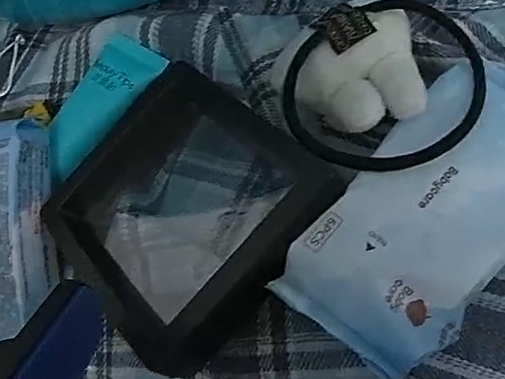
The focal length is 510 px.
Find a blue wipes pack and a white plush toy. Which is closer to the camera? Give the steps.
Blue wipes pack: pixel (388, 271), depth ≈ 11.2 cm
White plush toy: pixel (351, 88), depth ≈ 13.5 cm
Depths: 11.2 < 13.5
Answer: blue wipes pack
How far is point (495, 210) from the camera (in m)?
0.117
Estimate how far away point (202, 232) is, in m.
0.146
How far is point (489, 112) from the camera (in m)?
0.129
